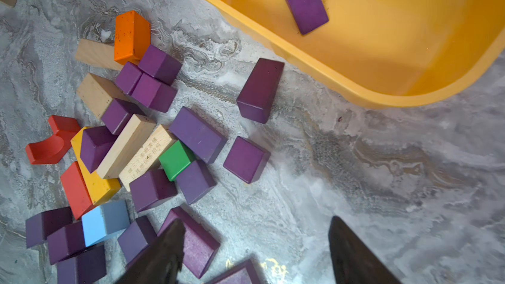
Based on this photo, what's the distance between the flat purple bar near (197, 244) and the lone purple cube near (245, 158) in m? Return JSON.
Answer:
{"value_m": 0.093}
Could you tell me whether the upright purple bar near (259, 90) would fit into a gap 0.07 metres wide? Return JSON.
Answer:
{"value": true}
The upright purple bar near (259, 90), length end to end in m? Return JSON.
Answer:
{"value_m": 0.064}
